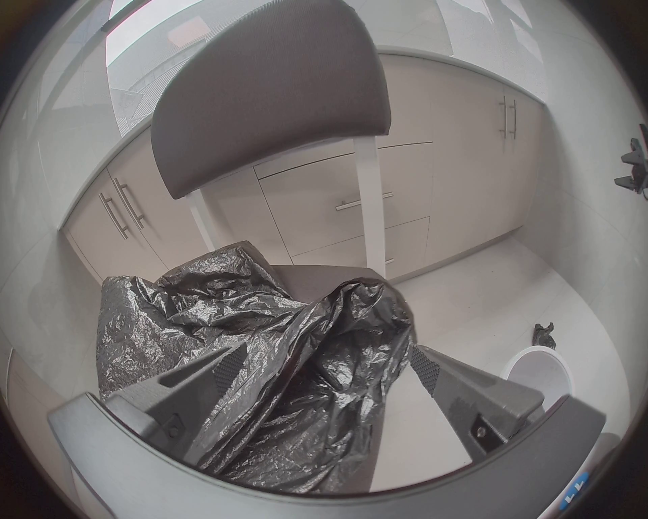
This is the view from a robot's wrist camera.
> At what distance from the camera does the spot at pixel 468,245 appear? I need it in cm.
62.2 centimetres
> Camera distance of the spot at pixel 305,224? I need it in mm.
432 millimetres
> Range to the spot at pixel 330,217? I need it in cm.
43.5 centimetres
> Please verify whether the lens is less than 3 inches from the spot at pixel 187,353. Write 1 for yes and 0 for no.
0
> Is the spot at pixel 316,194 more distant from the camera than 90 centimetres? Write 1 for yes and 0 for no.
0
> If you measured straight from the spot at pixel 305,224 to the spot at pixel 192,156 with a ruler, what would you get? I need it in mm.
285 millimetres
